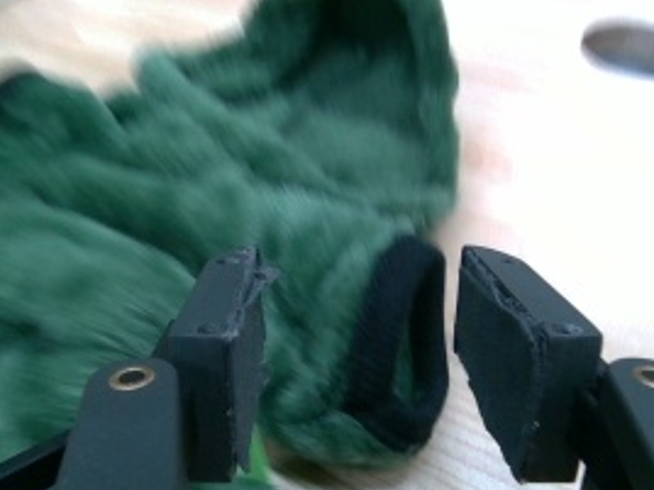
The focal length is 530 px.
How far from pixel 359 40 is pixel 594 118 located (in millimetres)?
94

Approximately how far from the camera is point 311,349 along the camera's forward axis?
0.113 metres

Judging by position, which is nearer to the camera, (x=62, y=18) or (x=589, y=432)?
(x=589, y=432)

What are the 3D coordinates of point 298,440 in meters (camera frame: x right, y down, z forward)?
(-0.007, 0.046, 0.123)

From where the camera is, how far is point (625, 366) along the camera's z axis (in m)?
0.069

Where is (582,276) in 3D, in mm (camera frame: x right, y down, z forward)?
(76, 10, 159)

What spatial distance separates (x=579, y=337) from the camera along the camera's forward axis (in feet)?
0.226

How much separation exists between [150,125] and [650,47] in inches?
8.32

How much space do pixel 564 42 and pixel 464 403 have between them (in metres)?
0.181

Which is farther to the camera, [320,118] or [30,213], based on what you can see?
[320,118]

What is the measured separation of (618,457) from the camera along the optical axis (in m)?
0.064

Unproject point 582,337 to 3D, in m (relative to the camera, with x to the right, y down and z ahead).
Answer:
(0.033, 0.012, 0.069)

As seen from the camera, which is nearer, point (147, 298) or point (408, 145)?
point (147, 298)

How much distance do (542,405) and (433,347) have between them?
47mm

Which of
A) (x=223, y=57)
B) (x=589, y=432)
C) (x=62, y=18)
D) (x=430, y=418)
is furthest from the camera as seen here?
(x=62, y=18)

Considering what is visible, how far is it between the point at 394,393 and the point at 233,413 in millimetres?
60

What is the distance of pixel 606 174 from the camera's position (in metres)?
0.185

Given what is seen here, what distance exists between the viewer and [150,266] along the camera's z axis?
139mm

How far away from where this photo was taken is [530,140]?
0.197 metres

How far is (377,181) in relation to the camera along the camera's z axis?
17.8cm

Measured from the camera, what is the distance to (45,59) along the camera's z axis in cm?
23.9

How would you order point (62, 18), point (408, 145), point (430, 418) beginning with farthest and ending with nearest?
point (62, 18), point (408, 145), point (430, 418)

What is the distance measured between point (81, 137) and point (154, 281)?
0.216ft
